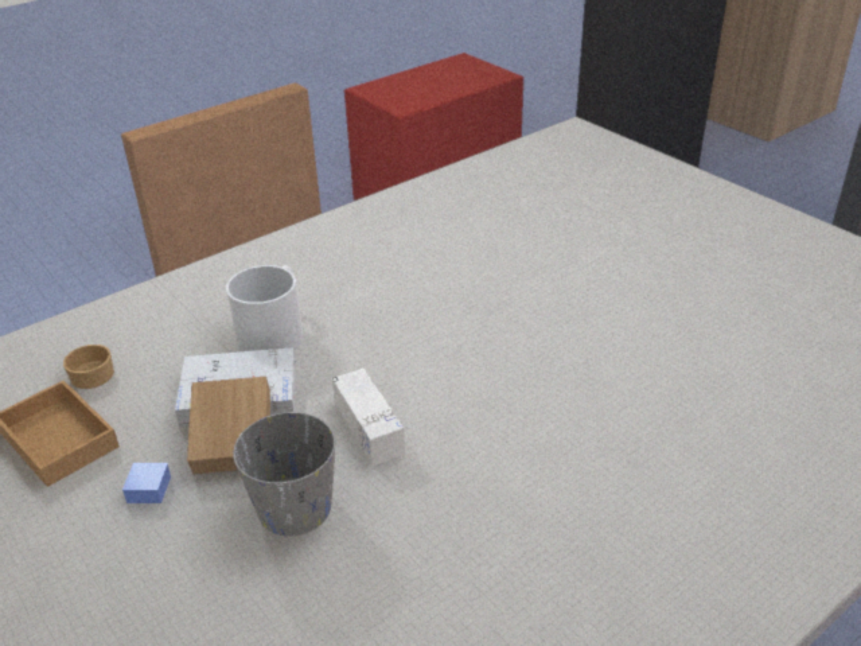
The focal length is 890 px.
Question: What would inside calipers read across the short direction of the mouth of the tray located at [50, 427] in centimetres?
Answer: 8 cm

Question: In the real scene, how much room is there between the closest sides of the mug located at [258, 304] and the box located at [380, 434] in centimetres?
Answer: 12 cm

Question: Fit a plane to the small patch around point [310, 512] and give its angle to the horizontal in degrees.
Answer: 82°

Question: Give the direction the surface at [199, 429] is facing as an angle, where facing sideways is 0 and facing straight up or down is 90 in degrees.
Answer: 72°

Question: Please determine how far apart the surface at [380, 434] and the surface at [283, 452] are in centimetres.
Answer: 11 cm

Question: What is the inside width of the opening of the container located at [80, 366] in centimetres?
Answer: 5 cm

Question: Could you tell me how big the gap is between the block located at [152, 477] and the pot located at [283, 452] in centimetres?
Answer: 10 cm

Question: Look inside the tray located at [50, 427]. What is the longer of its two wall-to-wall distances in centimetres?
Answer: 12 cm

